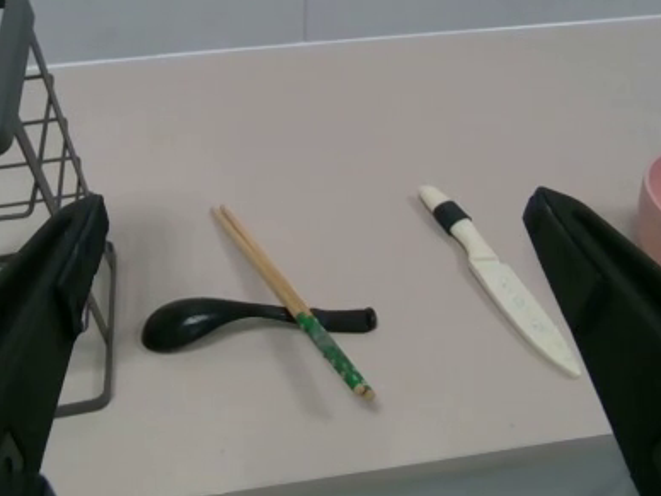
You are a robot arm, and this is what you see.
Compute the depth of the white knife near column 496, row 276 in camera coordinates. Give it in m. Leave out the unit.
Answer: 0.431
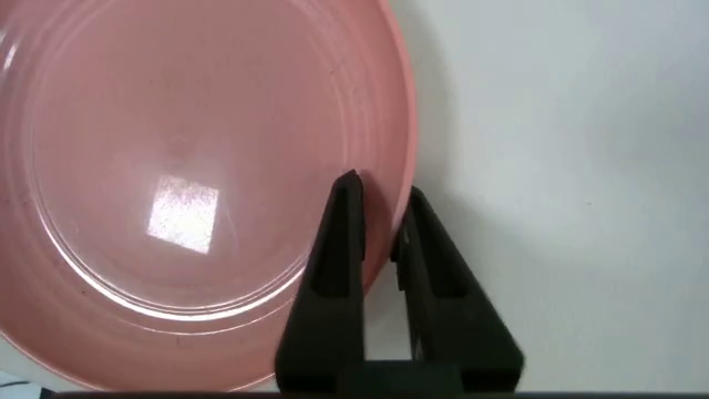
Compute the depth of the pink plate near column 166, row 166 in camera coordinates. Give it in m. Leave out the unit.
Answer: 0.140
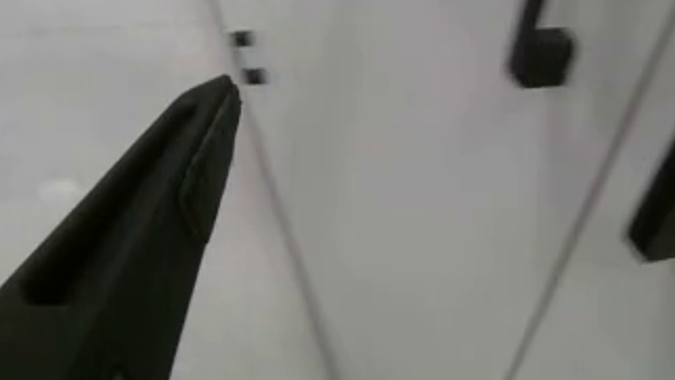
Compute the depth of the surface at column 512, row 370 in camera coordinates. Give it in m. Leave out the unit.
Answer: 0.336
